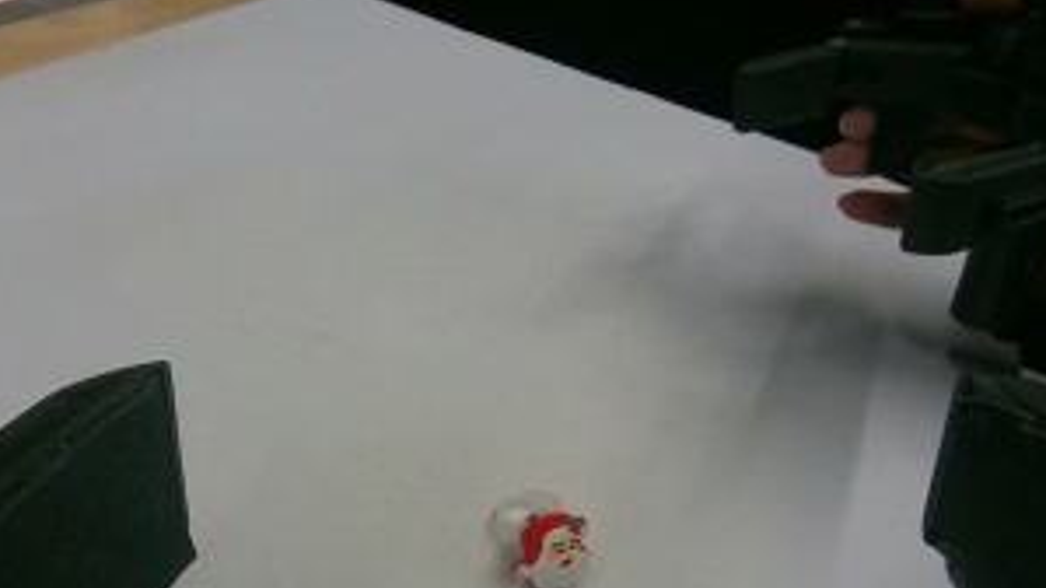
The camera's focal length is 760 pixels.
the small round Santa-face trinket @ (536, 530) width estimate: 2.3 cm
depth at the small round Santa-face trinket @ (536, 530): 20.6 cm
